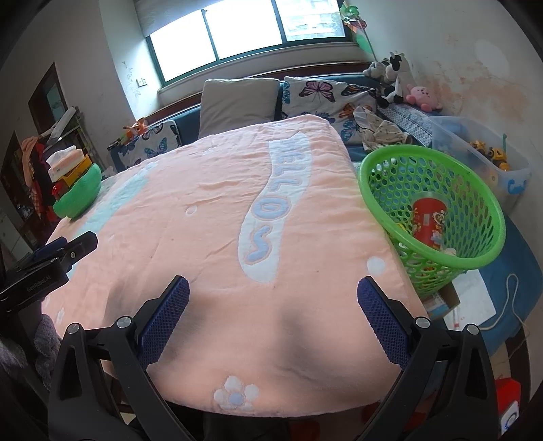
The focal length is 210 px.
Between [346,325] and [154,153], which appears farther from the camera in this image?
[154,153]

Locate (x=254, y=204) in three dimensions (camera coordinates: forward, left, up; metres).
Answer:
(0.323, 0.028, 0.022)

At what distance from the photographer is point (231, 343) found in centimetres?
17.3

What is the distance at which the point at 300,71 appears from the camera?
133.6 cm

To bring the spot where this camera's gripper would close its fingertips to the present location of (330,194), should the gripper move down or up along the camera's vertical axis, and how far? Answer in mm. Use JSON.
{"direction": "up", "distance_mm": 71}

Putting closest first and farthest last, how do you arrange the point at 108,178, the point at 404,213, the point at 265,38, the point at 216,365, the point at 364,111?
the point at 216,365 → the point at 404,213 → the point at 108,178 → the point at 364,111 → the point at 265,38

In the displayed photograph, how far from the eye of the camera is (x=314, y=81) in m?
1.058

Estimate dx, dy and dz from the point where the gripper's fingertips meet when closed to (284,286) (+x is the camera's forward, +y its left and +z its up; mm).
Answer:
(80, -11, -33)

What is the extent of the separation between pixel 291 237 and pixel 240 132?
0.485 m

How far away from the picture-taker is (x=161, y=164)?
611 mm

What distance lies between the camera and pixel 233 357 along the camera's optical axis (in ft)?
0.530

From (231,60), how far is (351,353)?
220.0 cm

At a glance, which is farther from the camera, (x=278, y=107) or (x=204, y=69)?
(x=204, y=69)

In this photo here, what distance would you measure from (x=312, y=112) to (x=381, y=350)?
4.036ft

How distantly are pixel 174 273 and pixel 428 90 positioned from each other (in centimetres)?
136.2

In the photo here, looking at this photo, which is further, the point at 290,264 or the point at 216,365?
the point at 290,264

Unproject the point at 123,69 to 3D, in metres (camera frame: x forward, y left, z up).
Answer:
(1.096, 1.294, 1.287)

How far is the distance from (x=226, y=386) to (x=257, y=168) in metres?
0.365

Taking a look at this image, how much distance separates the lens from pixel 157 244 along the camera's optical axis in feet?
1.001

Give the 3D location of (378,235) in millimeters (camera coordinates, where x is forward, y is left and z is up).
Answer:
(220, -122, -20)

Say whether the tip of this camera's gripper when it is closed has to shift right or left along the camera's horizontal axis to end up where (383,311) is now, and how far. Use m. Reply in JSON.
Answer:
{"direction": "right", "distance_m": 0.048}

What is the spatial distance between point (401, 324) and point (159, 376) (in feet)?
0.747

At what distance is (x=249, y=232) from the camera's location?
0.280 meters

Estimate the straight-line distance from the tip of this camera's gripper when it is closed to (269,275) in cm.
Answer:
9.7

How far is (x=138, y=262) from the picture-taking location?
0.285 meters

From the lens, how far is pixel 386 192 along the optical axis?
1.241 feet

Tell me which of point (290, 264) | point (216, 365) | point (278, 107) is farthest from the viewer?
point (278, 107)
